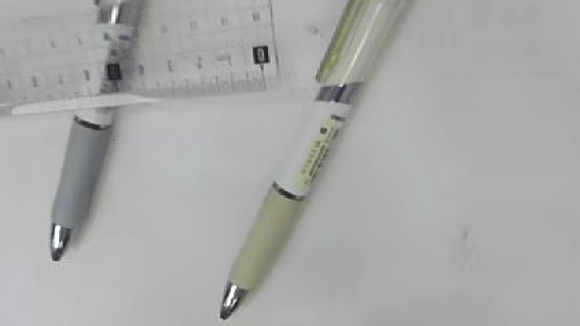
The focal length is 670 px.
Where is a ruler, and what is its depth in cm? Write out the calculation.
Pixel: (205, 44)
Endpoints: (61, 18), (70, 108)
Apparent size = sqrt((70 - 61)^2 + (108 - 18)^2) = 90 px
Actual size ≈ 2.9 cm
Distance = focal length * actual size / apparent size = 670 * 2.9 / 90 = 21.6 cm
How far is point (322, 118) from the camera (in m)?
0.210
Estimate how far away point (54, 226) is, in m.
0.243
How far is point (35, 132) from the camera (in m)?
0.239
